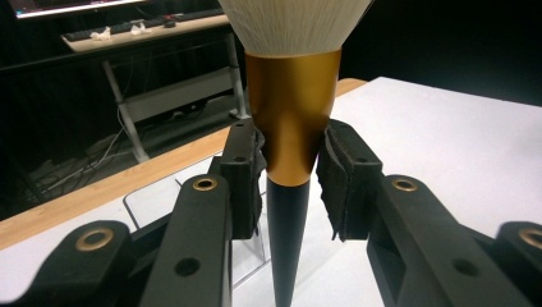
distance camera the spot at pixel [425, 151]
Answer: Maybe 41 cm.
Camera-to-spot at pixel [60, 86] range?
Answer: I'd estimate 163 cm.
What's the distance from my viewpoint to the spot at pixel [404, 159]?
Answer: Maybe 39 cm.
